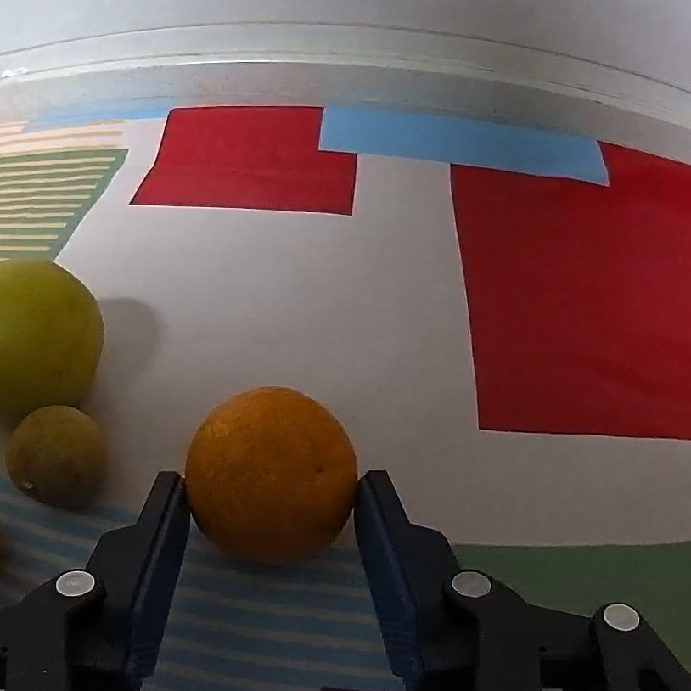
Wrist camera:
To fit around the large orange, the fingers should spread 4.0 cm.
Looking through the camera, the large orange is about 10.8 cm away.
